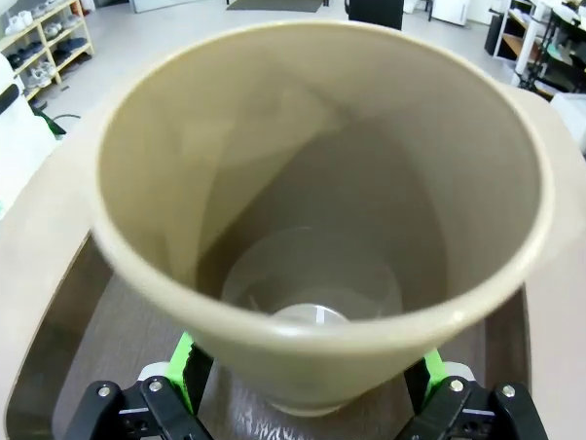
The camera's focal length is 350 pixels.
Prompt: Range to the point at <71, 348>?
A) 9.0 centimeters
B) 4.4 centimeters
C) 18.4 centimeters
D) 37.5 centimeters
Response: C

Prompt: Need the closer of the point at <411, 45> and the point at <237, 408> to the camera.
A) the point at <411, 45>
B) the point at <237, 408>
Response: A

Prompt: Check which of the point at <445, 149> and the point at <312, 161> is farther from the camera.
A) the point at <312, 161>
B) the point at <445, 149>
Response: A

Prompt: Tell me how far into the scene the point at <386, 138> sits, measured from the camera.
A) 20.2 centimeters
B) 10.1 centimeters
C) 40.5 centimeters
Response: B

Prompt: Could you estimate how far the point at <5, 302> is from the camera?
A) 5.5 centimeters
B) 2.8 centimeters
C) 20.9 centimeters
D) 10.7 centimeters
Response: C

